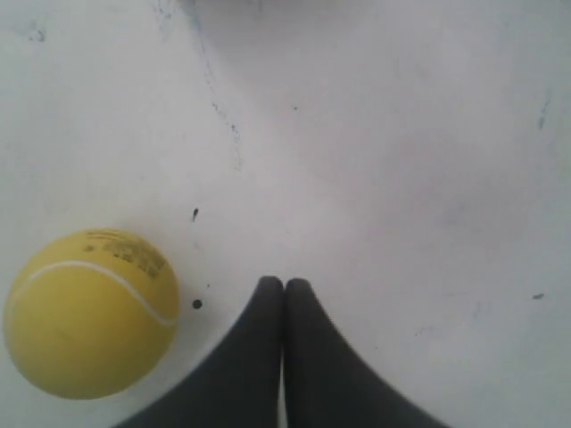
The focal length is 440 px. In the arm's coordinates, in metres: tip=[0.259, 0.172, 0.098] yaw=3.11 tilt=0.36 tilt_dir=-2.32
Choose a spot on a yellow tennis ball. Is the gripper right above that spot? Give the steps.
Yellow tennis ball: pixel (92, 307)
Spot straight below the gripper: (233, 245)
Error right in the image: about -0.052 m
Error up in the image: about -0.005 m
Image right, in the arm's axes = (cos(yaw), sin(yaw)) = (cos(3.11), sin(3.11)) = (-1.000, 0.032)
Image up, in the arm's axes = (-sin(yaw), cos(yaw)) = (-0.032, -1.000)
Move = error right * image right + error up * image up = -0.052 * (-1.000, 0.032) + (-0.005) * (-0.032, -1.000) = (0.052, 0.003) m
Goal = tip + move = (0.259, 0.172) + (0.052, 0.003) = (0.311, 0.175) m
Distance to move = sqrt(0.052^2 + 0.003^2) = 0.052 m
Lined up (within 0.02 m)? 0.052 >= 0.02, so no
